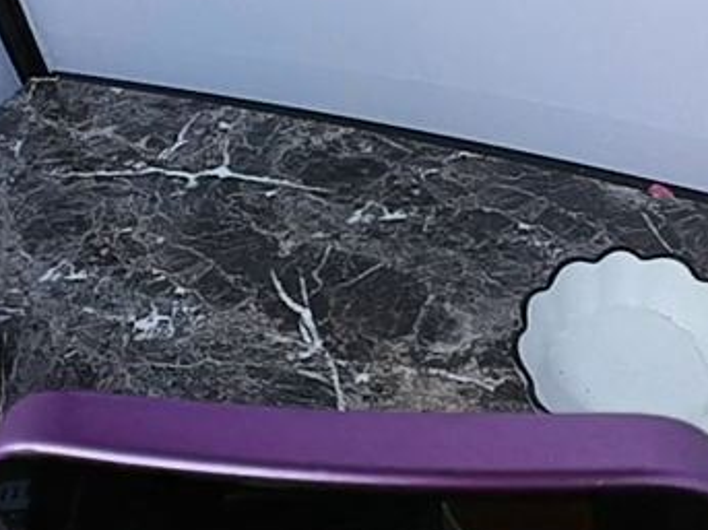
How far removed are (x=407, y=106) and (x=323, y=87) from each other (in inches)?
3.31

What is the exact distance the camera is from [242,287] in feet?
1.62

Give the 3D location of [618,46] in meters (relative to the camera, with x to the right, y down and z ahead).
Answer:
(0.190, -0.156, 0.468)

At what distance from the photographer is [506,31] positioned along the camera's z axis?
50.5 centimetres

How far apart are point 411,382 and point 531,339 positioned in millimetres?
79

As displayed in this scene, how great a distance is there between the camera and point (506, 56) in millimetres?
521

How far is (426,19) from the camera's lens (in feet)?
1.74

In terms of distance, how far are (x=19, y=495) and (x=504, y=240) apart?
1.480 ft

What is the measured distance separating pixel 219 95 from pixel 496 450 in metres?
0.69

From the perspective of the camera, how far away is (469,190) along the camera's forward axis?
0.53 metres

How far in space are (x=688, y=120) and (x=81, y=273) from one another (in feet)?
1.57

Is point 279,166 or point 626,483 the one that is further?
point 279,166

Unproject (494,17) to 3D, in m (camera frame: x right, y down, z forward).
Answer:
(0.105, -0.185, 0.501)

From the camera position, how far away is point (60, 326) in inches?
19.33

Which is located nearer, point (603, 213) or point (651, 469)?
point (651, 469)

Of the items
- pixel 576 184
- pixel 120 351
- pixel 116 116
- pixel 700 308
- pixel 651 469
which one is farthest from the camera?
pixel 116 116

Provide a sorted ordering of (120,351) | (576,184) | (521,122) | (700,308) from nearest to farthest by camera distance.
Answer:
1. (700,308)
2. (120,351)
3. (576,184)
4. (521,122)

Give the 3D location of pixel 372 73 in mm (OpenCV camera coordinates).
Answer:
(16, -165, 594)

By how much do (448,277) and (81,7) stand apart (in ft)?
1.71

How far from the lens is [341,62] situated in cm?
60.0

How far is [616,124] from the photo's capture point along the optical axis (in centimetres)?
51.5

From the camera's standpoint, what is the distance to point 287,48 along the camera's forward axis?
618 millimetres

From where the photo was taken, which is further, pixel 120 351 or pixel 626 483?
pixel 120 351
